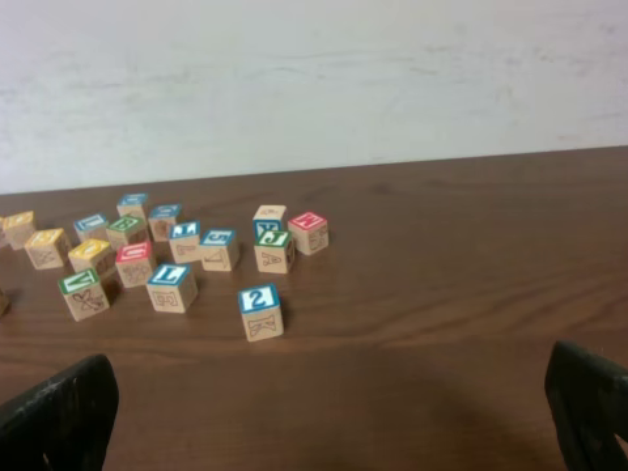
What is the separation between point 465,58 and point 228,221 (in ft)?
1.200

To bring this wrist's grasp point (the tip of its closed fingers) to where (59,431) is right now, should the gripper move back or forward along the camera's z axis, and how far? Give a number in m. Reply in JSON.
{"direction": "back", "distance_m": 0.020}

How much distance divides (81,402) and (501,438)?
247mm

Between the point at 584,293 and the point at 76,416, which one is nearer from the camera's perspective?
the point at 76,416

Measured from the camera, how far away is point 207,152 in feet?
1.978

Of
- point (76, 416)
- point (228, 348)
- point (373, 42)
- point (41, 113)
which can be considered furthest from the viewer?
point (41, 113)

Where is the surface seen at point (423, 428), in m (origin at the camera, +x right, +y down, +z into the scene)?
(0.068, 0.119, 0.260)

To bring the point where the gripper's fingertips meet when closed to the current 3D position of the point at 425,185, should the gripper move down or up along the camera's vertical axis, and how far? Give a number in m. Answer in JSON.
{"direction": "up", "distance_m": 0.100}

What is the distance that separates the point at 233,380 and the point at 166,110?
1.330 feet

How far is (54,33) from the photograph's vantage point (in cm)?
52.0

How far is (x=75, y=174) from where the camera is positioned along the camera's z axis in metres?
0.615

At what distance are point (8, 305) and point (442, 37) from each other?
0.563 metres

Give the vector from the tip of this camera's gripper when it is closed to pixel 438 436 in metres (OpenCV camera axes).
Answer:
(0.074, 0.087, 0.160)

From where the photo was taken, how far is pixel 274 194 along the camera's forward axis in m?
0.557

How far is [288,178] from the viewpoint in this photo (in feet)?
1.966

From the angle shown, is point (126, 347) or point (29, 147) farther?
point (29, 147)

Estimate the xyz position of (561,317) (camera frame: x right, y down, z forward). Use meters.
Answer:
(0.196, 0.065, 0.330)

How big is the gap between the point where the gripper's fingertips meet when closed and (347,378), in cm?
21.5

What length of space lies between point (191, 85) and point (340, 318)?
0.381m

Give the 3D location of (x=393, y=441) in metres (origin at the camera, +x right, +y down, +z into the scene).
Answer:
(0.048, 0.125, 0.255)

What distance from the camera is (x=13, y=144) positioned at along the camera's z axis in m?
0.591

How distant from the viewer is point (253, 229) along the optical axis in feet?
1.588

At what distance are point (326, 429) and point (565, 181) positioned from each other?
17.61 inches

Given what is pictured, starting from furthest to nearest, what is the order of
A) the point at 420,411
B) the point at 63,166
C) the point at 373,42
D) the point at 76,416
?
the point at 63,166 → the point at 373,42 → the point at 420,411 → the point at 76,416

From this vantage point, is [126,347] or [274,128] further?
[274,128]

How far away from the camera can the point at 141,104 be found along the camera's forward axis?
0.567 meters

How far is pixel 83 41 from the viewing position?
526 mm
